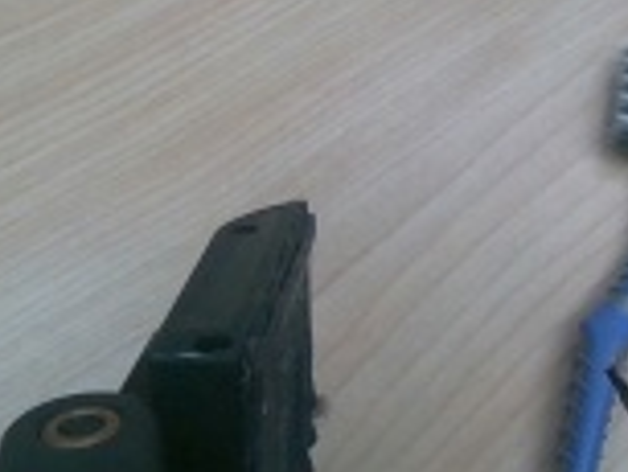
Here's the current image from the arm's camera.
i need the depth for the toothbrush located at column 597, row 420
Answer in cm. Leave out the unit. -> 16.5
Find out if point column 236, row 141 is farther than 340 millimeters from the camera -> no
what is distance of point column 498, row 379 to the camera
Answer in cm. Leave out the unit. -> 17.8
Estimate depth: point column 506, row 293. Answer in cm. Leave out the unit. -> 18.5
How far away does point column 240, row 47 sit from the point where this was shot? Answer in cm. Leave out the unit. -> 21.3
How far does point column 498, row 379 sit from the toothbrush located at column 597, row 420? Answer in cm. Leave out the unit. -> 2.2
